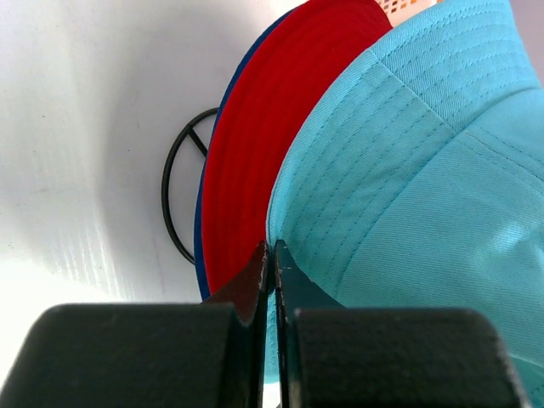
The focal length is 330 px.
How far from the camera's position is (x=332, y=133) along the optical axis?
0.159 metres

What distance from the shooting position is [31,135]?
17.6cm

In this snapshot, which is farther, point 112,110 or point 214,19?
point 214,19

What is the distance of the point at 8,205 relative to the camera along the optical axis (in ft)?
0.561

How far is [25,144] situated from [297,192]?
0.146 m

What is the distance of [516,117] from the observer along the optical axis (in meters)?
0.186

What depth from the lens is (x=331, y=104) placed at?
0.506 feet

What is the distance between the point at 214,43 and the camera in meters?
0.269

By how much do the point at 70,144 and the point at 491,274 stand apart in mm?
245

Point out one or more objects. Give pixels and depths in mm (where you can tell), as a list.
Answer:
- red fabric bucket hat (255,153): 160 mm
- navy fabric bucket hat (200,255): 152 mm
- white plastic lattice basket (406,7)

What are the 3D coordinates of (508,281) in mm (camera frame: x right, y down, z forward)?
(123, 40, 173)

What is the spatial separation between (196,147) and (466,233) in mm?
197

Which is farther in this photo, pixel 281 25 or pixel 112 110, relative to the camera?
pixel 112 110

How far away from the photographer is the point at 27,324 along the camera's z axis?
182 mm

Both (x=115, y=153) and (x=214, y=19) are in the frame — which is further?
(x=214, y=19)

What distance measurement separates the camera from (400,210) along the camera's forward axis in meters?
0.173

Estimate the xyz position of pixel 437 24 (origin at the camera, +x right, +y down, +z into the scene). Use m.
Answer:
(0.082, -0.092, 0.166)

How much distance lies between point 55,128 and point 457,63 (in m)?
0.223
